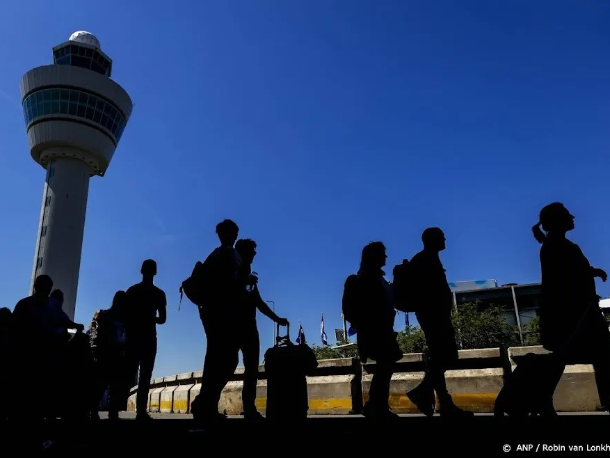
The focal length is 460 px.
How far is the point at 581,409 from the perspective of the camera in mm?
5894

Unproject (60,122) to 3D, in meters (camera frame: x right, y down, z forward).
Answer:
(-24.00, -10.39, 44.19)

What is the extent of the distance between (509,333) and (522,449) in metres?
51.7

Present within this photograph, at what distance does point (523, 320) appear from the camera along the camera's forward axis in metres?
69.0

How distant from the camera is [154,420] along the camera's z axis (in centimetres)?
509

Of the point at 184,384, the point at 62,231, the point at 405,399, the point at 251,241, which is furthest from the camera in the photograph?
the point at 62,231

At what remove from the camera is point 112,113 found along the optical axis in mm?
48671

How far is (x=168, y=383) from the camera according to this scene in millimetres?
13433

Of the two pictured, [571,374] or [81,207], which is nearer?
[571,374]

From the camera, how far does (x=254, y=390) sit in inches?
191

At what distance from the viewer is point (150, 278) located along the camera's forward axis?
547 centimetres

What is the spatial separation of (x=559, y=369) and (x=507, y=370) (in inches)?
135

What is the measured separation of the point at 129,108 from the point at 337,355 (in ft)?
140

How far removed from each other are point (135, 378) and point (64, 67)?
4970cm

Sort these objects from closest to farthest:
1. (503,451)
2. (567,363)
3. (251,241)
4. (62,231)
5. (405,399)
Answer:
(503,451)
(567,363)
(251,241)
(405,399)
(62,231)

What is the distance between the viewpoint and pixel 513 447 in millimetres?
2444

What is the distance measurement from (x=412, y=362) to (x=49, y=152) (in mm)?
47044

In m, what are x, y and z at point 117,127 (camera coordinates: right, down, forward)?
(-20.57, -11.07, 49.61)

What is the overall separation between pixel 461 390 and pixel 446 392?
2838 millimetres

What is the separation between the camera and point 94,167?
4755cm

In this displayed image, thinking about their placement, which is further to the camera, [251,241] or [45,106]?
[45,106]

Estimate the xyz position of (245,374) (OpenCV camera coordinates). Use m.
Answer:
(-0.63, 1.53, 4.83)

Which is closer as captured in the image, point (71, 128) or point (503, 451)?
point (503, 451)
